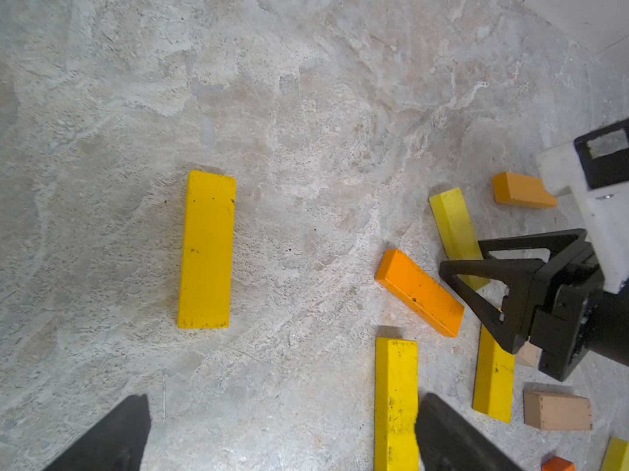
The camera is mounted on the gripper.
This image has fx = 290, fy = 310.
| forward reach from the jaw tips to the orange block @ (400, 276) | 128 millimetres. |
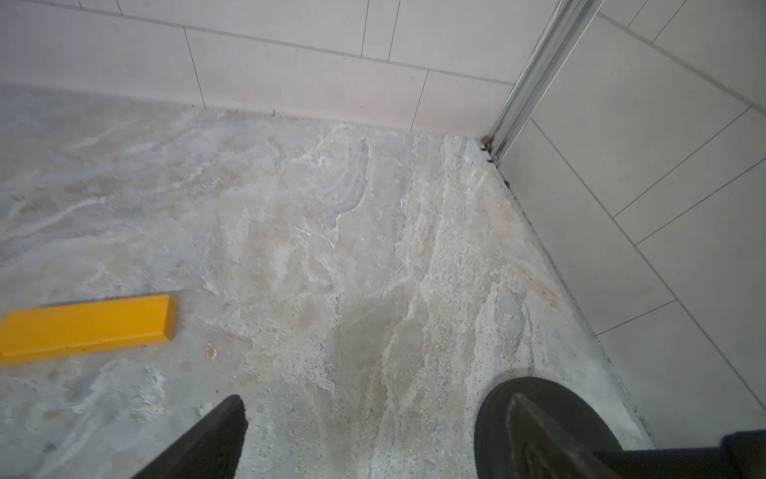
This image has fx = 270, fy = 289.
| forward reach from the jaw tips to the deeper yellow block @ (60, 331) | 71 millimetres. |
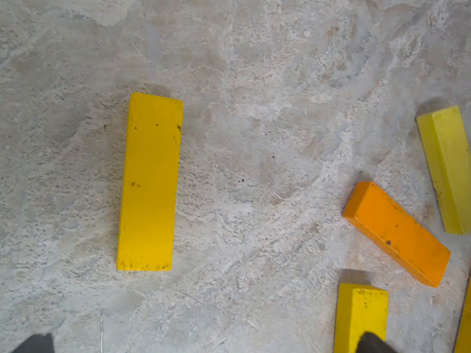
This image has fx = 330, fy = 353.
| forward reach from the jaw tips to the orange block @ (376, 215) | 114 millimetres. |
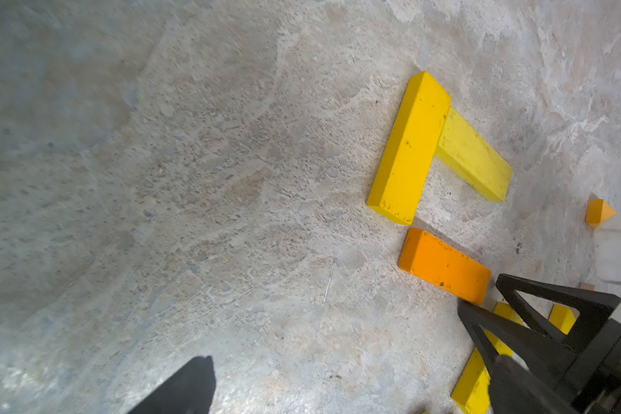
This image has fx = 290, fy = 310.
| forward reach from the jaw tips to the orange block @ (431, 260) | 91 millimetres. |
